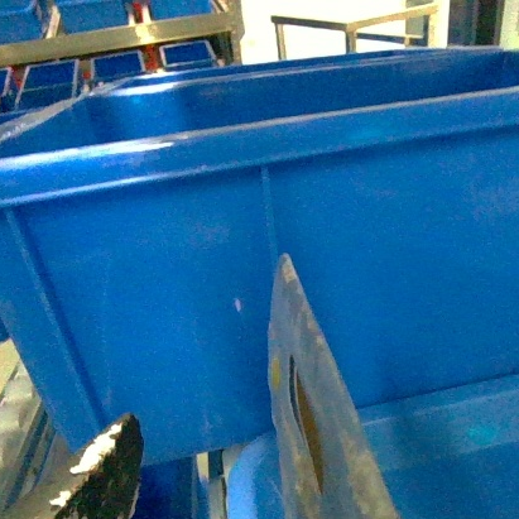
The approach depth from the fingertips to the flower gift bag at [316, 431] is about 0.5 in.
